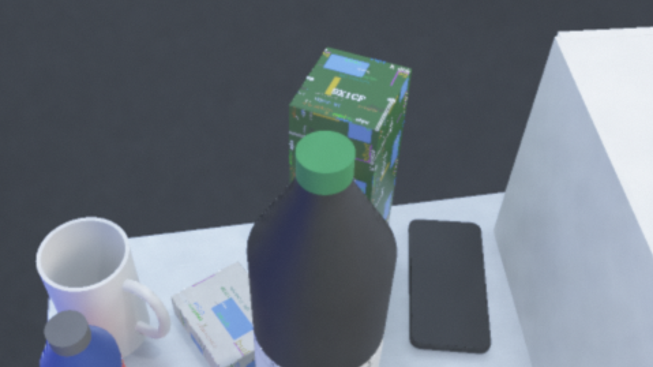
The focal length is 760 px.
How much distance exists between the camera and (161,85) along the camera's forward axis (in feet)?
7.338

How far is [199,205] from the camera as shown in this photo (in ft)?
6.308

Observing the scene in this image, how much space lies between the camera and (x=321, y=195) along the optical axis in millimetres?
385

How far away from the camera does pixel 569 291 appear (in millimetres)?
572

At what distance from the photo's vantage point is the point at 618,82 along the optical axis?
55.3 centimetres

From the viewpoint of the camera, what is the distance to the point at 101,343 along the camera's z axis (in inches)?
20.74

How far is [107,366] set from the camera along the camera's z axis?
525mm

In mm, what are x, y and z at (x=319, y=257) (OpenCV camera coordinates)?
(-4, 39, 400)

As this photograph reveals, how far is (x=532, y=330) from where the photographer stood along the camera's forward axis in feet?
2.138

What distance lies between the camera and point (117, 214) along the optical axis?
74.52 inches

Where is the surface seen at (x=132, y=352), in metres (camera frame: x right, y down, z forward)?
(-0.171, 0.149, 0.647)

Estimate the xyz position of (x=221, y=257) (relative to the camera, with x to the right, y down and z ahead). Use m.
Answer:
(-0.102, 0.071, 0.722)

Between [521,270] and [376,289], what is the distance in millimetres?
293
